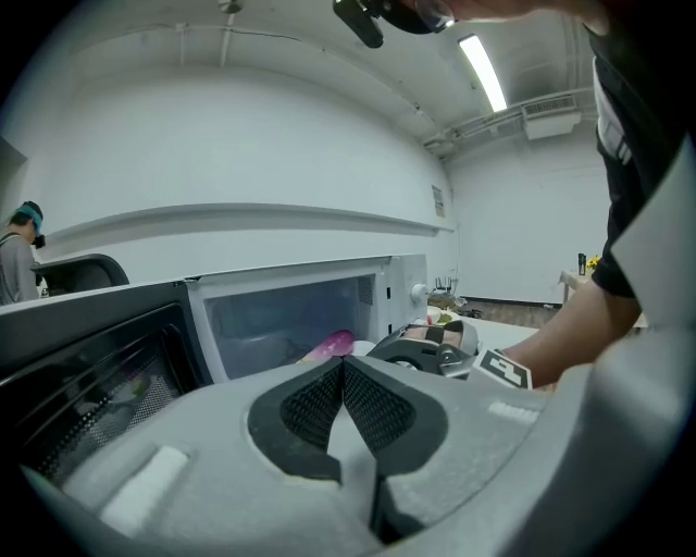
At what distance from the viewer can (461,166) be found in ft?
8.279

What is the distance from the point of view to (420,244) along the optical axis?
241.2 centimetres

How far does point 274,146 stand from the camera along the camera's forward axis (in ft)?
3.455

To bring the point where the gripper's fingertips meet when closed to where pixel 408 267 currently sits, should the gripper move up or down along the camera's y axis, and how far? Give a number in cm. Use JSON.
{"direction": "up", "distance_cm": 7.2}

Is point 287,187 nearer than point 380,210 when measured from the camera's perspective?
Yes

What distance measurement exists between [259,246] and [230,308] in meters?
0.930

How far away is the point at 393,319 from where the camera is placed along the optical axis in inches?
12.95

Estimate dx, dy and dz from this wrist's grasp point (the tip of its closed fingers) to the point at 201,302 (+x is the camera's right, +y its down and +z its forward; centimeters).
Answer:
(-18.9, -2.0, 5.9)

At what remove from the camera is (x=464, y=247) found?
2855 mm

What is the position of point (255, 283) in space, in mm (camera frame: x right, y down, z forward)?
(-120, 9, 205)

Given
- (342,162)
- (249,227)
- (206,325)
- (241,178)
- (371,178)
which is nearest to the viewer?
(206,325)

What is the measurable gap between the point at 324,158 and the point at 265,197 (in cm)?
68.5

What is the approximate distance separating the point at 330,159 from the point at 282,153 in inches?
17.78

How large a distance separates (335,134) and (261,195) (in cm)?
104.4

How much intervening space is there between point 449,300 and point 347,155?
252.6 centimetres

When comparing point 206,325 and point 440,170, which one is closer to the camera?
point 206,325

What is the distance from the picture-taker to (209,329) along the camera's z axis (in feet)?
0.580

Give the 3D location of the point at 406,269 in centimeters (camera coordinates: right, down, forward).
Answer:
(11.8, -1.4, 30.4)

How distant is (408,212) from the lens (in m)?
2.000

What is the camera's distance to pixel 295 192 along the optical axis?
1177 millimetres

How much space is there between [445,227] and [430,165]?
1.168 m

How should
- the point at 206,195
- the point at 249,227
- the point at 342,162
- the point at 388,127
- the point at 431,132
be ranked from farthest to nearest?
1. the point at 431,132
2. the point at 388,127
3. the point at 342,162
4. the point at 249,227
5. the point at 206,195

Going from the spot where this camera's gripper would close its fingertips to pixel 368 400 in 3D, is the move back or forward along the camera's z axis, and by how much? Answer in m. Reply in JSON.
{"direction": "back", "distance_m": 0.036}

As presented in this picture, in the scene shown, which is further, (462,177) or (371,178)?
(462,177)

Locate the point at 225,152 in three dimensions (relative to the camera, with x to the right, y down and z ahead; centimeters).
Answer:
(-85.4, -89.0, 85.8)

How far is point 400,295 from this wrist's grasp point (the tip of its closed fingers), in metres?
0.230

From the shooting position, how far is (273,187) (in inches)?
42.63
